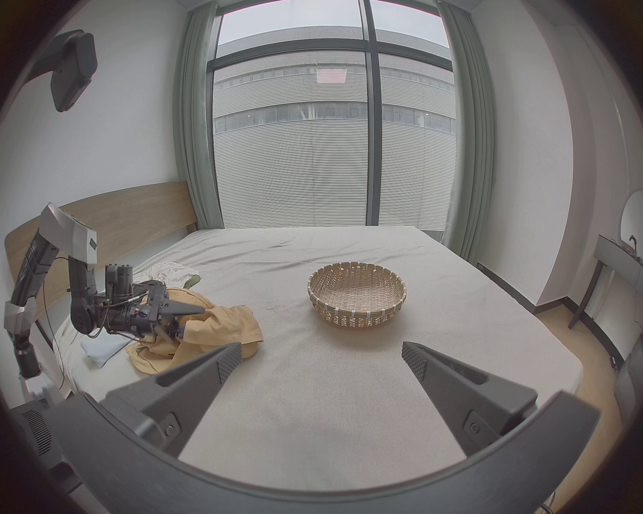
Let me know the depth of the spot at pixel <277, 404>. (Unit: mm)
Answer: Its depth is about 253mm.
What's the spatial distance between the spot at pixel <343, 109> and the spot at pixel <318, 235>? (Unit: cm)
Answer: roughly 108cm
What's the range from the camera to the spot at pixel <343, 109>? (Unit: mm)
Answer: The depth is 1148mm.
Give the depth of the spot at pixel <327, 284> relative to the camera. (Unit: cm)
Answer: I'd estimate 57cm.
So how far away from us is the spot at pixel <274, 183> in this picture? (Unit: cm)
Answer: The spot at pixel <274, 183> sits about 139cm away.
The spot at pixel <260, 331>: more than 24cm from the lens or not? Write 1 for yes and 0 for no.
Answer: 1
